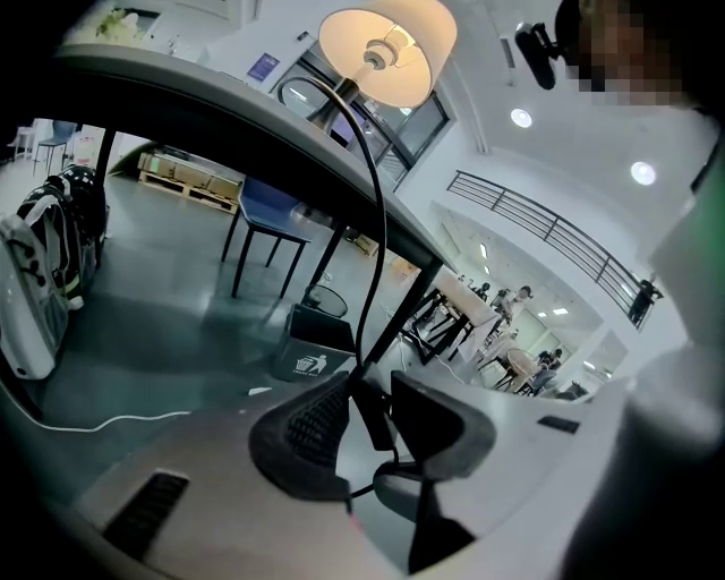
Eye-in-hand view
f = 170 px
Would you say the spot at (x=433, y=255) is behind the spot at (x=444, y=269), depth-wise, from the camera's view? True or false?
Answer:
False.
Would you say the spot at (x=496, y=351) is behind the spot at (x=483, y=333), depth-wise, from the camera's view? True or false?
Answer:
True.
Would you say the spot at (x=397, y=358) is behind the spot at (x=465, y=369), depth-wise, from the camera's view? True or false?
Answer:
False.
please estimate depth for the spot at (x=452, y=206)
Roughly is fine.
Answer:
Approximately 4.1 meters.
